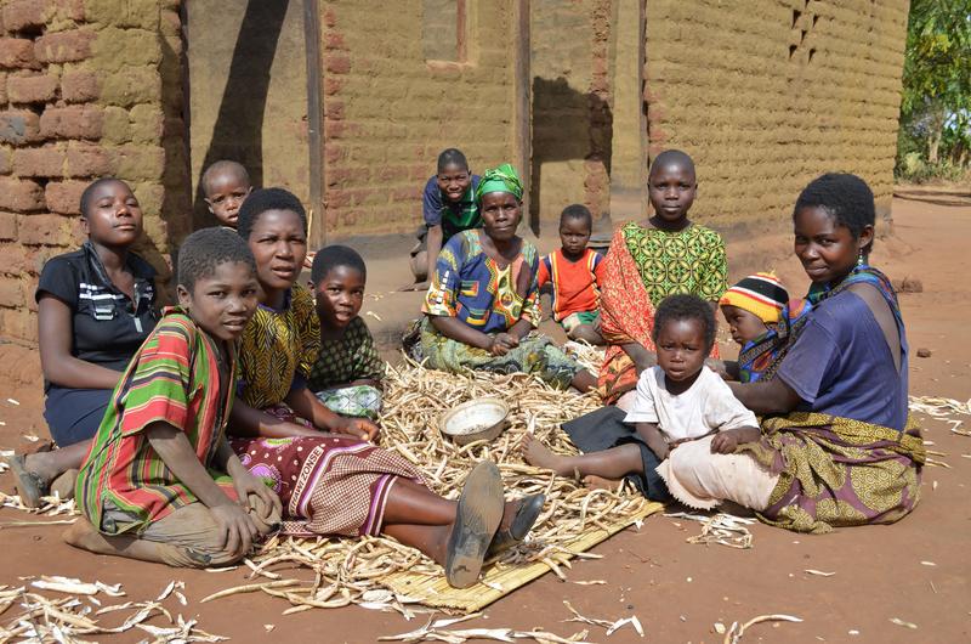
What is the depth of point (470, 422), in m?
4.410
